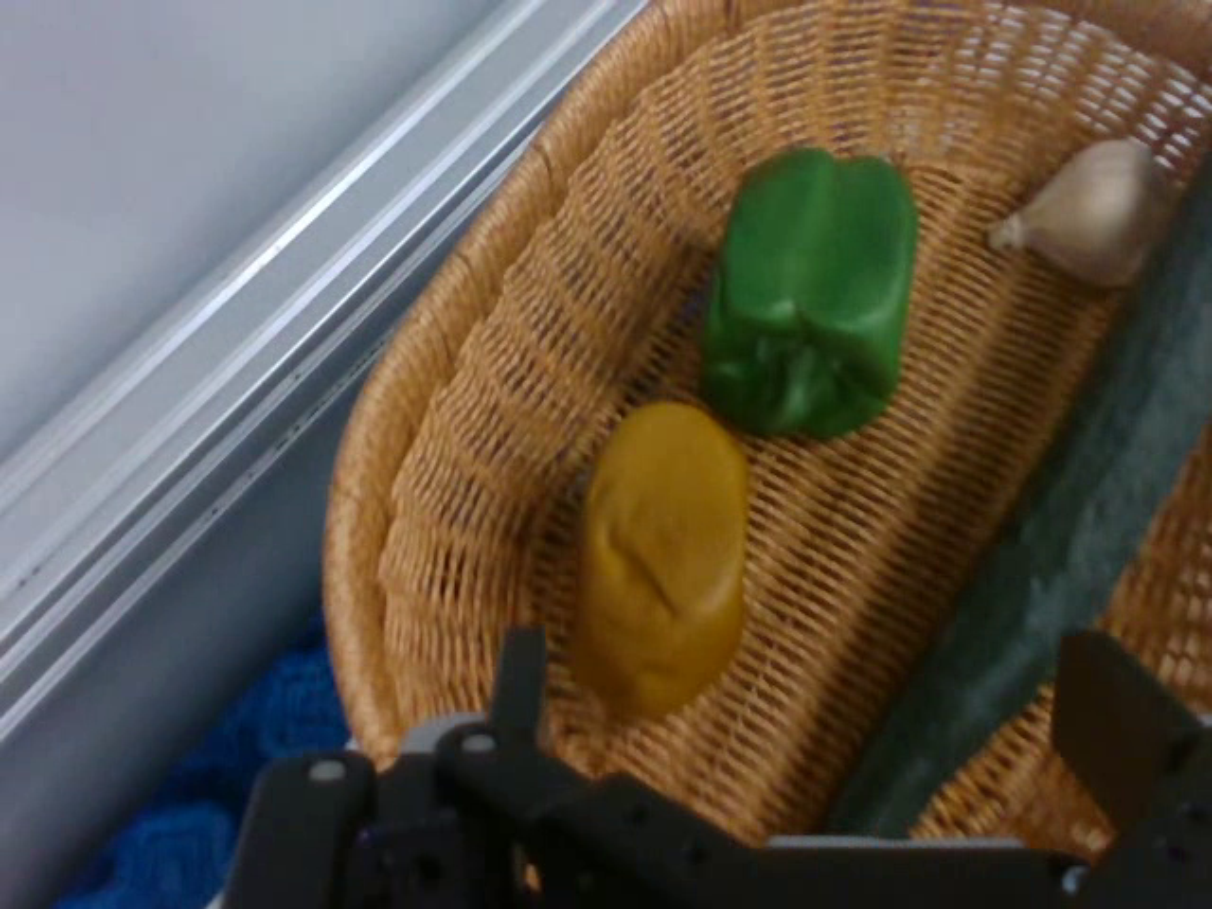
### Tell which is farther away: the basket at (472, 457) or the long dark cucumber at (1061, 548).
the basket

### What's the minimum gripper opening that fits around the green pepper at (815, 286)? (Unit: inches)
2.3 in

### Measure the width of the yellow pepper at (658, 553) from the image. (Unit: inches)
1.8 in

### Find the distance between the yellow pepper at (658, 553) and the basket at (472, 457). (Unit: inches)
3.3 in

### Could you tell me how long the yellow pepper at (658, 553) is in the real world? (Unit: inches)
3.6 in

